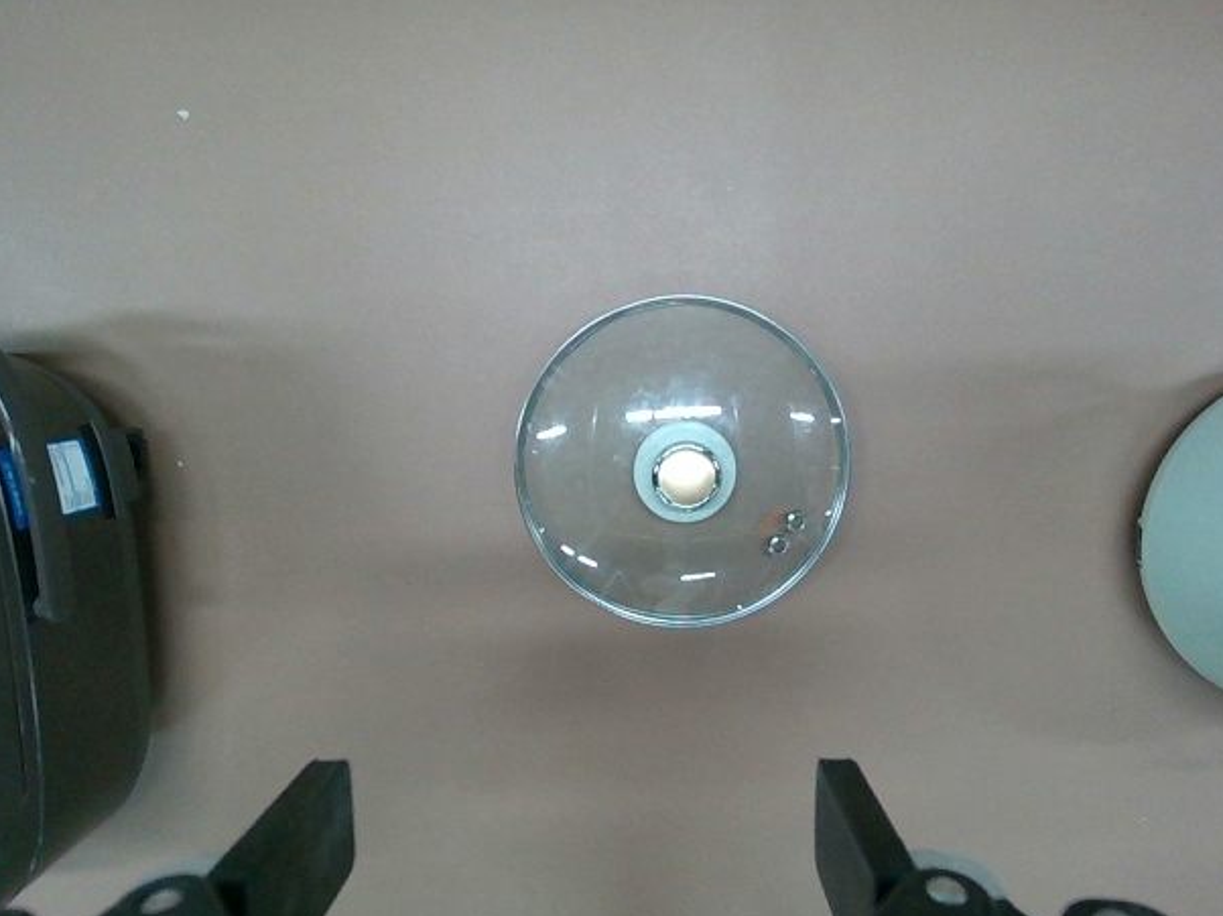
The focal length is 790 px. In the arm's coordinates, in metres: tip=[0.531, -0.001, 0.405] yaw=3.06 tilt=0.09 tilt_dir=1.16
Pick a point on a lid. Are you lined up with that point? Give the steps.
Lid: pixel (685, 451)
Where the gripper would land: (636, 477)
Gap right in the picture ≈ 0.034 m
Gap up in the picture ≈ 0.018 m
Picture right, in the arm's axes = (cos(yaw), sin(yaw)) = (cos(3.06), sin(3.06)) = (-0.997, 0.082)
Picture up, in the arm's axes = (-sin(yaw), cos(yaw)) = (-0.082, -0.997)
Move = gap right × picture right + gap up × picture up = 0.034 × (-0.997, 0.082) + 0.018 × (-0.082, -0.997) = (-0.035, -0.015) m
New position = tip + move = (0.531, -0.001) + (-0.035, -0.015) = (0.496, -0.016) m
Distance to move = √((-0.035)² + (-0.015)²) = 0.038 m
Lined up (within 0.02 m)? 0.038 ≥ 0.02, so no
